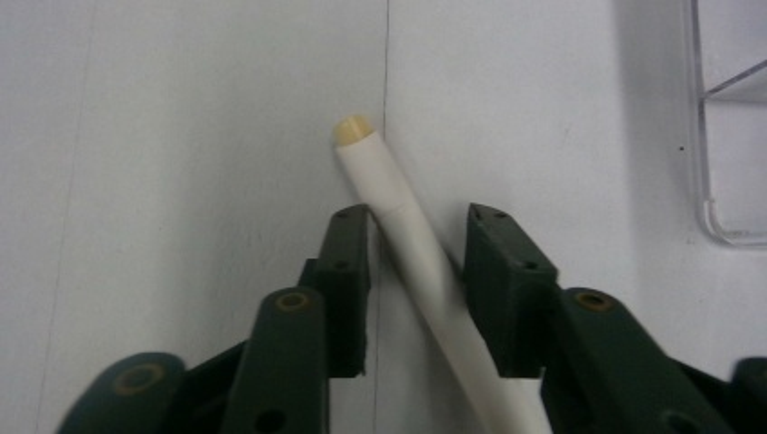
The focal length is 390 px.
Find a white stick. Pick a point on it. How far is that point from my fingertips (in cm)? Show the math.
Where the fingertips would meet: at (413, 239), depth ≈ 11.2 cm
White stick: at (500, 396), depth ≈ 8.4 cm
Ahead = object depth - fingertip depth = 8.4 - 11.2 = -2.8 cm
Right of the fingertips ≈ 1.6 cm
Down from the fingertips ≈ 3.2 cm
Distance = √(ahead² + right² + down²) = √((-2.8)² + 1.6² + 3.2²) = 4.5 cm
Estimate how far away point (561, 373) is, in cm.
6.4
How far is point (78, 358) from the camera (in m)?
0.11
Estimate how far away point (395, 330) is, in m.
0.11
